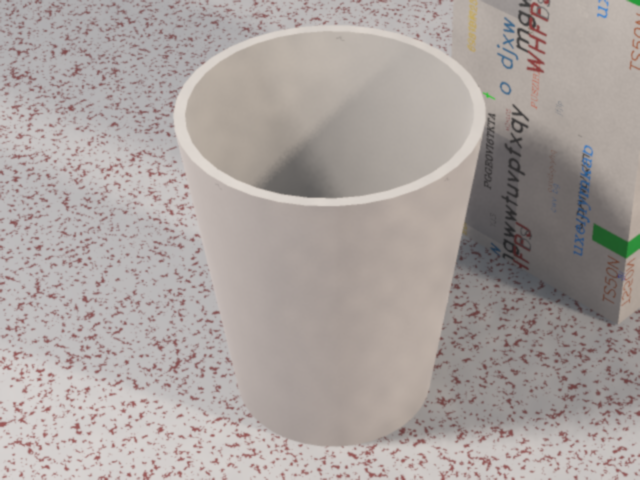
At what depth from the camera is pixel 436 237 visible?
438mm

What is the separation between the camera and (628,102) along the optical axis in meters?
0.473

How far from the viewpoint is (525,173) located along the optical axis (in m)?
0.518

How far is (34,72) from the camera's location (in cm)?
63.3

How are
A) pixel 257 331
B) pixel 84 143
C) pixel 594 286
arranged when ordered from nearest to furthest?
pixel 257 331
pixel 594 286
pixel 84 143

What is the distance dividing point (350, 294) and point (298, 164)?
0.224ft

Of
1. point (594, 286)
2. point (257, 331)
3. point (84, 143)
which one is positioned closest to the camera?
point (257, 331)

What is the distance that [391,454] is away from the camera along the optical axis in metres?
0.482

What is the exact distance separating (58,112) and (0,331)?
0.115 metres

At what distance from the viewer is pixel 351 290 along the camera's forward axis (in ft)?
1.433

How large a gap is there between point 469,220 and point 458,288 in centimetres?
2.6

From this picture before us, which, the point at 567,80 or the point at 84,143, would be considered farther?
the point at 84,143

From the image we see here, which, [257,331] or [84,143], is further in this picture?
[84,143]

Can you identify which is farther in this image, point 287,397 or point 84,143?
point 84,143

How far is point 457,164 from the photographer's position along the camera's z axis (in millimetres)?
426

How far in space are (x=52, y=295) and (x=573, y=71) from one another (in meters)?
0.176

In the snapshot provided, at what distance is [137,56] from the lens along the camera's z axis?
64.0cm

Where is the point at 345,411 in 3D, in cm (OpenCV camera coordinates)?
(0.7, 4.7, 47.3)

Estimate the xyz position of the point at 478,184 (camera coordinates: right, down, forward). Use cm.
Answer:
(5.0, -1.7, 53.7)

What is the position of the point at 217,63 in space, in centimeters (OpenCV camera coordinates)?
(-2.8, -4.7, 46.2)

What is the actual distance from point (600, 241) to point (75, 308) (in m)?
0.162

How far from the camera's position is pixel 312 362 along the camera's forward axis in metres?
0.458

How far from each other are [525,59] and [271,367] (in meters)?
0.116
